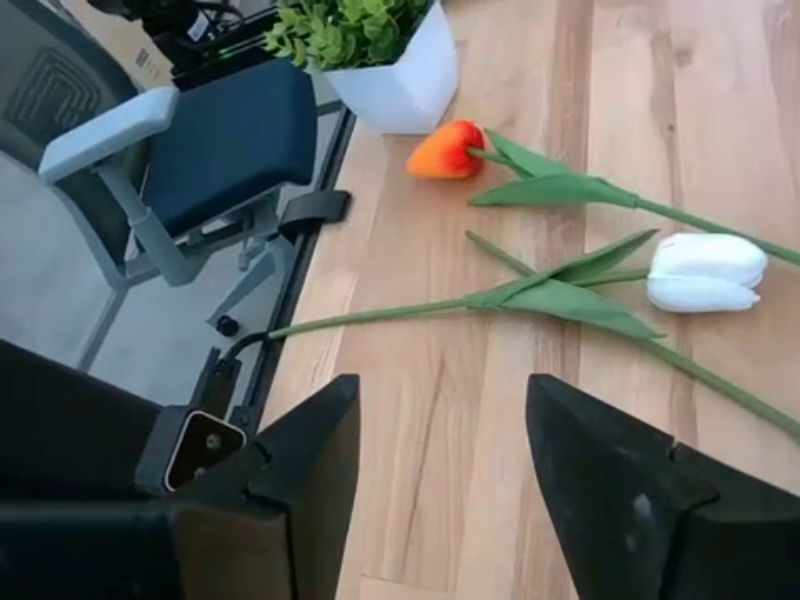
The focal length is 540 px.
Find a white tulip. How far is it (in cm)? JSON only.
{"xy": [707, 272], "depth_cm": 22.5}
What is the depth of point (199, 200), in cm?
105.9
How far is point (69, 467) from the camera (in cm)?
67.7
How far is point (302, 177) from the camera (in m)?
1.04
